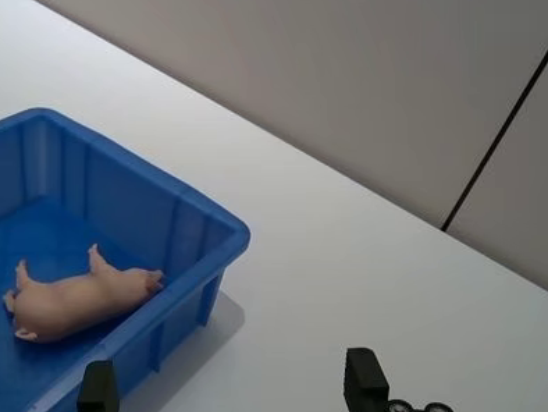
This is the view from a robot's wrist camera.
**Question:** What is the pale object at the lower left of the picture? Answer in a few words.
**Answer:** a pinkish toy pig

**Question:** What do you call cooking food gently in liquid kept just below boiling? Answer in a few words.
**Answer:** simmering

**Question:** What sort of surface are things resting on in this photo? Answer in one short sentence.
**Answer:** They are resting on a plain white surface.

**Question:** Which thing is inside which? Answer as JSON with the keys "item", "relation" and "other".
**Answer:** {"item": "toy pig", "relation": "in", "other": "blue plastic bin"}

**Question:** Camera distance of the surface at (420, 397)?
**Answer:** 34.4 cm

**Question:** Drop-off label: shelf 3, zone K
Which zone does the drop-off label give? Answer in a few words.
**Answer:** zone K

